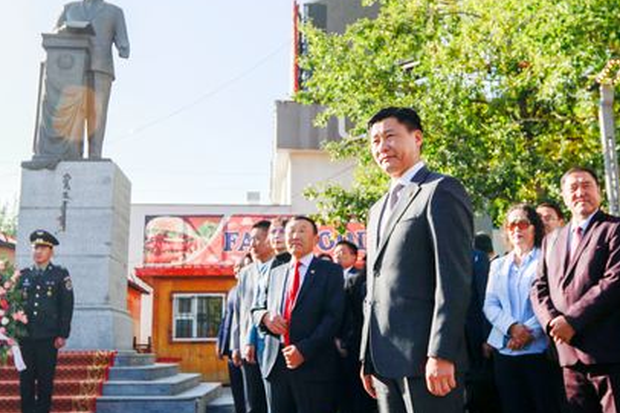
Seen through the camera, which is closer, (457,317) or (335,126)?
(457,317)

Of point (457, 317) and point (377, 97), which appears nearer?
point (457, 317)

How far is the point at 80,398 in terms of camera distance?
28.0 ft

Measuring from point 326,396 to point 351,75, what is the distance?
10.8 metres

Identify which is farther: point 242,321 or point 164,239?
point 164,239

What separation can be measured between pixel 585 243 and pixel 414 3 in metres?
11.8

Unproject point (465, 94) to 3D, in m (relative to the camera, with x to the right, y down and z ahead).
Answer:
(2.90, -2.10, 13.11)

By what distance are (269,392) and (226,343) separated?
3420 mm

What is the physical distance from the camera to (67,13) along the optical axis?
11.2m

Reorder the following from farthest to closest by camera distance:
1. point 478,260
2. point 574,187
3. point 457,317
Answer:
1. point 478,260
2. point 574,187
3. point 457,317

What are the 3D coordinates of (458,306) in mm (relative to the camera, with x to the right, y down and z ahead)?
(644, 432, 3045)

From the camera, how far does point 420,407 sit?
3.04 m

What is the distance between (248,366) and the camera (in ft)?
21.2

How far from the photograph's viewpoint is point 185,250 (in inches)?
829

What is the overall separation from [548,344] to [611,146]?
5971mm

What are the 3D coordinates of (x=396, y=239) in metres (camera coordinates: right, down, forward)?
(0.40, 0.15, 3.28)

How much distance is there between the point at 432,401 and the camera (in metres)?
3.04

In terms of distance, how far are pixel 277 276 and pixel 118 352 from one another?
526 centimetres

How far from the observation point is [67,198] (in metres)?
10.5

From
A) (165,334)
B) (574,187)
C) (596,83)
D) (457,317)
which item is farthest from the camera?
(165,334)

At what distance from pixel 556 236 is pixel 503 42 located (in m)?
8.74

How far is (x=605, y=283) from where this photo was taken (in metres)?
4.20

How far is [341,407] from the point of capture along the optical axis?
8.01 meters
